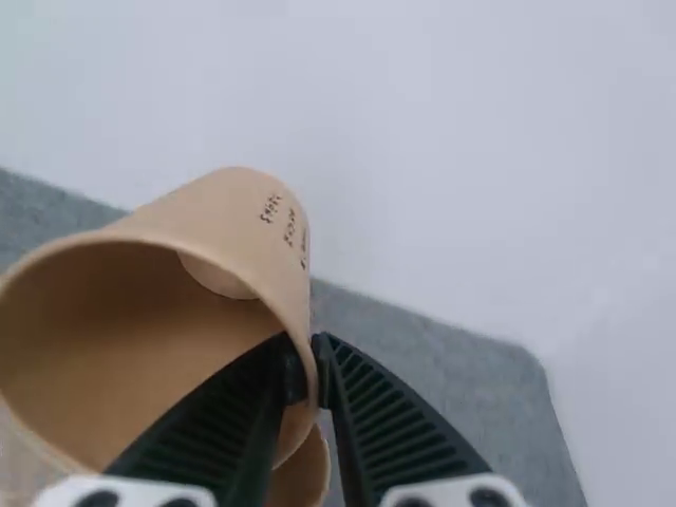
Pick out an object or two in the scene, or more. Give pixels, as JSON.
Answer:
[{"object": "paper cup", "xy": [160, 306]}]

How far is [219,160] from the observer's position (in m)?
0.460

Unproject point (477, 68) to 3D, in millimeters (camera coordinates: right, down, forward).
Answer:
(109, -156, 401)

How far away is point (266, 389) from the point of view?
106 millimetres

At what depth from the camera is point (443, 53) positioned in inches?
15.45

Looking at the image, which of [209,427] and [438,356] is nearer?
[209,427]

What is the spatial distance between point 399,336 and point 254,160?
26.6 centimetres

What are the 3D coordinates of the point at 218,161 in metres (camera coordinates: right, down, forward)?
(-0.125, -0.090, 0.461)

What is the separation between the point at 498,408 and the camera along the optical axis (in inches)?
22.19

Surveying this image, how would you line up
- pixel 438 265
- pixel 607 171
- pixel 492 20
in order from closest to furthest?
1. pixel 492 20
2. pixel 607 171
3. pixel 438 265

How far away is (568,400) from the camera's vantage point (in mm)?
601

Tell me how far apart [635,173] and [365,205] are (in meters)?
0.269

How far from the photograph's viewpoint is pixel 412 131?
1.445 ft

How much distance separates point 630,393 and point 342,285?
341 millimetres

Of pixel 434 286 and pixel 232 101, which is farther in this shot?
pixel 434 286

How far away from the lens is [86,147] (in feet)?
1.475

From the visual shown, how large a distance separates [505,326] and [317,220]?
1.010ft

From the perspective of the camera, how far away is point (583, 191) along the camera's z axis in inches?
19.29
